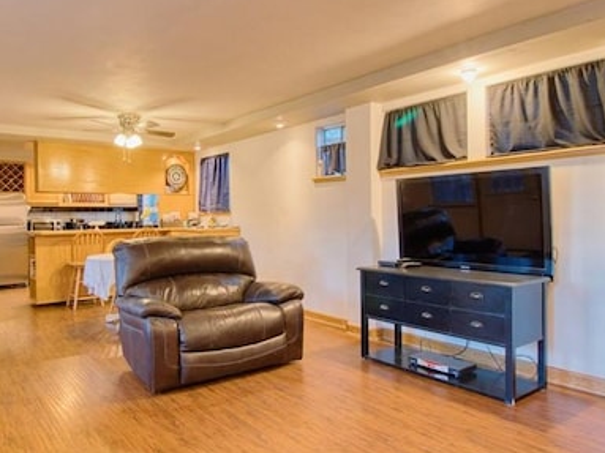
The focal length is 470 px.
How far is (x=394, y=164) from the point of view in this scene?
4.58 meters

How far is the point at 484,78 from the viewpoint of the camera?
4020 mm

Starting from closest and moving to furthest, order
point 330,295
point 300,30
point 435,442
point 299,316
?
point 435,442 → point 300,30 → point 299,316 → point 330,295

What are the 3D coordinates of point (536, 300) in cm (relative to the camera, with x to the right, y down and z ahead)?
(159, 51, 345)

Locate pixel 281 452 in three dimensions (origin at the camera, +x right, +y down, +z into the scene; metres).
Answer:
(-0.12, 1.20, 2.50)

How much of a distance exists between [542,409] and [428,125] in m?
2.41

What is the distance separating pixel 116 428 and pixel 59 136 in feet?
15.6

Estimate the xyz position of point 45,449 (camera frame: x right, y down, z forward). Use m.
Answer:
(-1.40, 1.21, 2.41)

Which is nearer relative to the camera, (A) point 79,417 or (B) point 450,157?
(A) point 79,417

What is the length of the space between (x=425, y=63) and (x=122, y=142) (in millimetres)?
3283

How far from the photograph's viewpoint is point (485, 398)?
3310 millimetres

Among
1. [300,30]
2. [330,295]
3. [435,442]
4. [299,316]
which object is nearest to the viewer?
[435,442]

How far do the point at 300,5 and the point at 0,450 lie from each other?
3.02 meters

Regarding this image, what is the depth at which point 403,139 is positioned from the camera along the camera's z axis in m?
4.53

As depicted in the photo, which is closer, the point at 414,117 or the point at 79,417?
the point at 79,417

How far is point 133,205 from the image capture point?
306 inches

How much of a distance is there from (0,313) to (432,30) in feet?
19.7

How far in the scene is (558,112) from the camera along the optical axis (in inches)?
142

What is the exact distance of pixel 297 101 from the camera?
16.5 feet

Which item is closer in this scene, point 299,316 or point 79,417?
point 79,417

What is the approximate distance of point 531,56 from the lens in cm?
352

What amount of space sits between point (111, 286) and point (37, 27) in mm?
3222

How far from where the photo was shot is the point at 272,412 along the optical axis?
2.98m
